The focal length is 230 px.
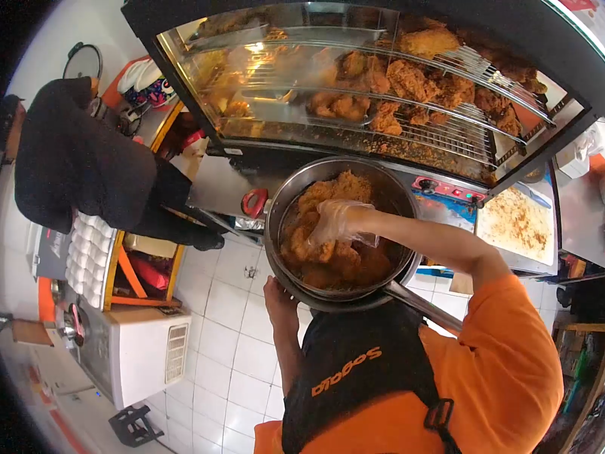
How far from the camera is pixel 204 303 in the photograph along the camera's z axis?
158.1 centimetres

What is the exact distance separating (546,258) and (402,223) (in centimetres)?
76.7

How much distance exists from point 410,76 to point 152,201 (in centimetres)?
133.4

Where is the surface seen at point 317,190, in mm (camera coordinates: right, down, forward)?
(37, -91, 579)

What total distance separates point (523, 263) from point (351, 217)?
742 millimetres

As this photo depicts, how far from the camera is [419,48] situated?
25.7cm

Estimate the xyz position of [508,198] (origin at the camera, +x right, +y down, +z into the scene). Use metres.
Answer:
(0.742, -0.110, 0.590)

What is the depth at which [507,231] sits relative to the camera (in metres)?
0.568

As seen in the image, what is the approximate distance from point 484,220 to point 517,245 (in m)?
0.176

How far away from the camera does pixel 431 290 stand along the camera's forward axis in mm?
1377

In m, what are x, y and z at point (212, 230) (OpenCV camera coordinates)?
(-0.625, 0.021, 1.525)

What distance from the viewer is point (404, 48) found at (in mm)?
273

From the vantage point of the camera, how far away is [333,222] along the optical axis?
42.8cm

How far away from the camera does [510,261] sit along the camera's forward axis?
1.898ft

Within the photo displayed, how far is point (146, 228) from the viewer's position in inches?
46.23

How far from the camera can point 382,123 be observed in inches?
20.08
